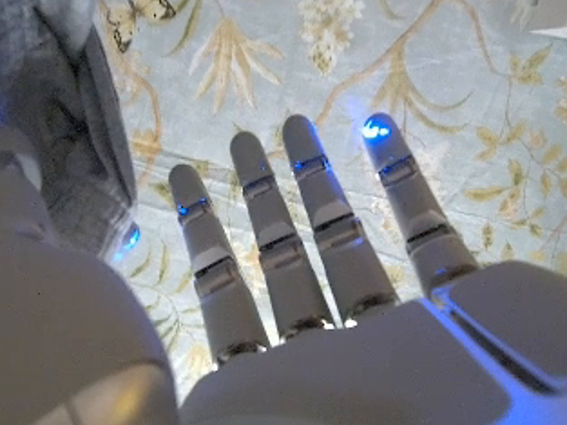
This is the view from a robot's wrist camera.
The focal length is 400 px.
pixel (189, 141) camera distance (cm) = 53.1
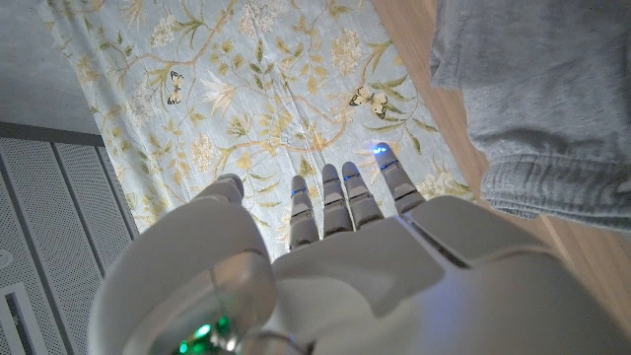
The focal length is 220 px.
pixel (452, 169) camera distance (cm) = 45.8
